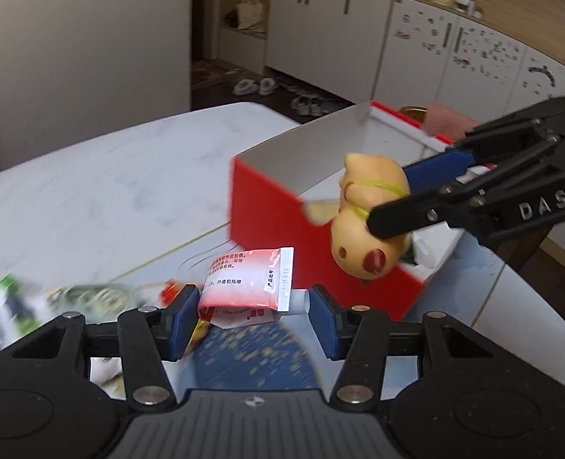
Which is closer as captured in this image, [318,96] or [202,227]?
[202,227]

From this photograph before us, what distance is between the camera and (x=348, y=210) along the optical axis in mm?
192

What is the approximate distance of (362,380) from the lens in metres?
0.065

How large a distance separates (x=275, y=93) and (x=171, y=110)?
1.424m

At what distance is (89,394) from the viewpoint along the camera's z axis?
0.055 metres

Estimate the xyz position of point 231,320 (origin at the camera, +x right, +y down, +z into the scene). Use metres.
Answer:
(-0.022, 0.041, 0.149)

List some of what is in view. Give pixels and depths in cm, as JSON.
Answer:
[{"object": "toy", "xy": [366, 220], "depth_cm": 17.9}, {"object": "red box", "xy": [271, 220], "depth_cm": 32.7}, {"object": "small red-and-white tube", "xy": [250, 285], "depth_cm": 14.0}]

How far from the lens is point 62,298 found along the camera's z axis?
0.929 feet

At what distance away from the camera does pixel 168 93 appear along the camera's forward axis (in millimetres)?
1293

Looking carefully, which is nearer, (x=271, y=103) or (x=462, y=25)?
(x=462, y=25)

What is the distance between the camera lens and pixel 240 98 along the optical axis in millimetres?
2492

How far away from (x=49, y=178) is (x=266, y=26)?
2.562m

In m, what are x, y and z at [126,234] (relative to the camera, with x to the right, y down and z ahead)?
(-0.181, 0.007, 0.377)

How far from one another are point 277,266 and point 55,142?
123.9cm

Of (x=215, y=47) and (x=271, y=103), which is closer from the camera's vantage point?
(x=271, y=103)

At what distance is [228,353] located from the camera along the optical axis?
11.57 inches

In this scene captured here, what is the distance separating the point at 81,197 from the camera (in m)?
0.409

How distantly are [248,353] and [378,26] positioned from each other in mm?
2086
